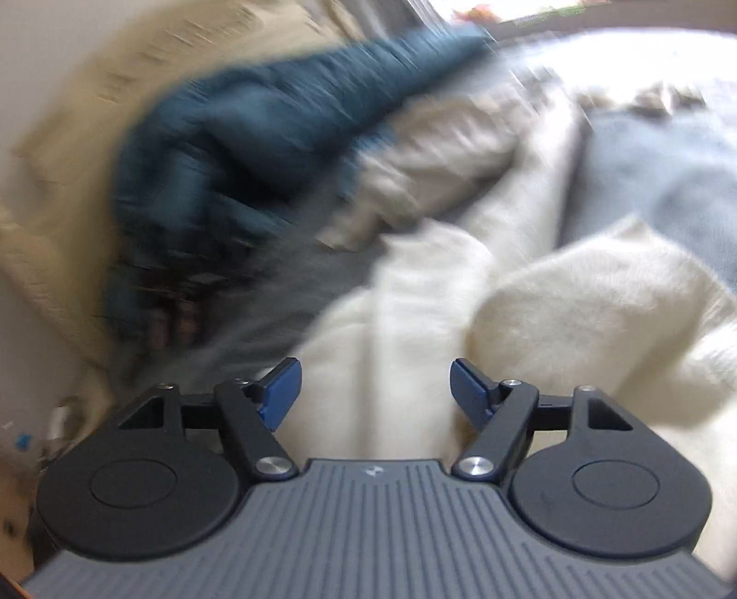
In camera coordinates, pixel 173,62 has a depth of 881 millimetres.
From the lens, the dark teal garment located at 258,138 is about 686 millimetres away.
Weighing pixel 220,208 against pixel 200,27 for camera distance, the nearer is pixel 220,208.
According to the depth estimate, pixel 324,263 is 501 millimetres from the camera.
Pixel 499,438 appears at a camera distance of 67 millimetres.
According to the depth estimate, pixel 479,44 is 1039 millimetres from the camera.
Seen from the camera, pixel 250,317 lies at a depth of 491 millimetres.
